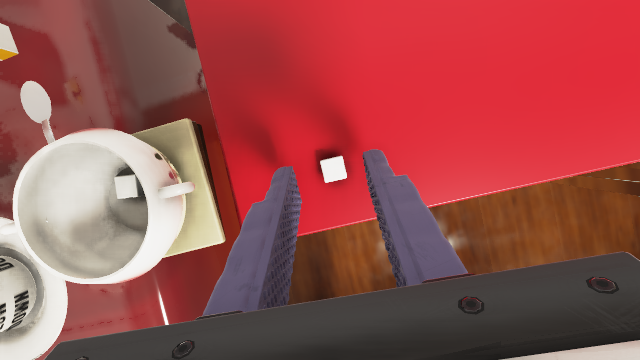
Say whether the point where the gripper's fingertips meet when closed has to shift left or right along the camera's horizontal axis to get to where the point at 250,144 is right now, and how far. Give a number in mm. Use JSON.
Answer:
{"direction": "left", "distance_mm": 55}

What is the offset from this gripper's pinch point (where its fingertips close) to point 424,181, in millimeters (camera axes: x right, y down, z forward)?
(64, 3, 30)

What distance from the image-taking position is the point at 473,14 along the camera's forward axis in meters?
0.227

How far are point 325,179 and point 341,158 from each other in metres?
0.017

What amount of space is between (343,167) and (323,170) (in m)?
0.013

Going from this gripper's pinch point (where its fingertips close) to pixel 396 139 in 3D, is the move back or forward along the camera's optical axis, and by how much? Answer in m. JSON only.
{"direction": "forward", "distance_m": 0.029}

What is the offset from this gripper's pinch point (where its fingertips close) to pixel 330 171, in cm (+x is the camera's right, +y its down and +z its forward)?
(0.0, -0.4, 2.2)

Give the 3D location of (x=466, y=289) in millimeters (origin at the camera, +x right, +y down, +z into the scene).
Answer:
(30, 22, 72)

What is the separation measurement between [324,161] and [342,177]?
0.051ft

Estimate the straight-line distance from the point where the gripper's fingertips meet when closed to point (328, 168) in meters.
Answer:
0.022

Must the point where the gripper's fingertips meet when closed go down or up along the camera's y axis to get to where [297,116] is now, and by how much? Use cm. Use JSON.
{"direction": "up", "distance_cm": 4.2}

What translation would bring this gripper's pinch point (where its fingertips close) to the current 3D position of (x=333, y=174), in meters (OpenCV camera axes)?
(0.002, -0.002, 0.022)

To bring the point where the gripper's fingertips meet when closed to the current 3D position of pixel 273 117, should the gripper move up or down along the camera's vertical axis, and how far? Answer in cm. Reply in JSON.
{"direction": "up", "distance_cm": 4.1}

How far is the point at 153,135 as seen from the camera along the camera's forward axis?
0.799 feet

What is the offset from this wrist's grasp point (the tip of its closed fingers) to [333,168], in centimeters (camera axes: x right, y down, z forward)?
(0.2, -0.6, 2.1)

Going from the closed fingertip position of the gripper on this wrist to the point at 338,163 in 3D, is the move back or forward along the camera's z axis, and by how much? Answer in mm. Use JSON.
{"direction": "forward", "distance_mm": 21}

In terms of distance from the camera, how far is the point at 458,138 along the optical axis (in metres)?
0.234

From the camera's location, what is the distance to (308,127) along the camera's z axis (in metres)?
0.241

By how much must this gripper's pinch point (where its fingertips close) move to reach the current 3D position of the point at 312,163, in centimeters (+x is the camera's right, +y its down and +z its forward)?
(-1.2, -1.0, 3.4)

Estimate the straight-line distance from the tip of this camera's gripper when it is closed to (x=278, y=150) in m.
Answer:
0.053
